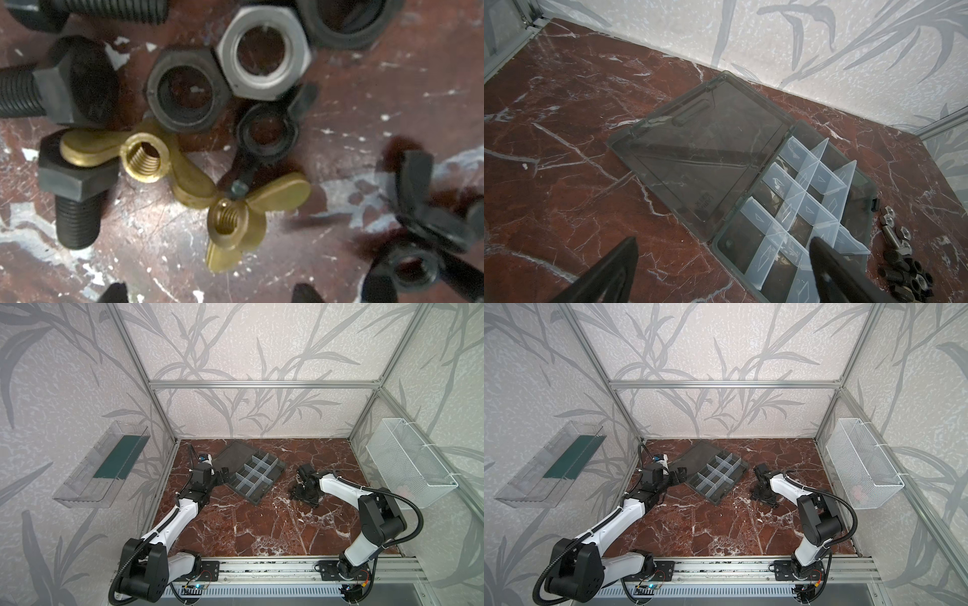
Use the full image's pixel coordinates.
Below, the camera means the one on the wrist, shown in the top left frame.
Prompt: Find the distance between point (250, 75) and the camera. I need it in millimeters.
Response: Roughly 85 millimeters.

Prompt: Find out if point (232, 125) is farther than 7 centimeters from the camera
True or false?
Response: True.

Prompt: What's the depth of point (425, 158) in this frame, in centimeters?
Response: Roughly 10 centimeters.

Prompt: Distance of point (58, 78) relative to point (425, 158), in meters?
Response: Roughly 0.11 meters.

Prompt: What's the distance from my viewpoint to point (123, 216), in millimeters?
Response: Roughly 118 millimeters.

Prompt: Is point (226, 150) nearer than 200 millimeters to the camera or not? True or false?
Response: True.

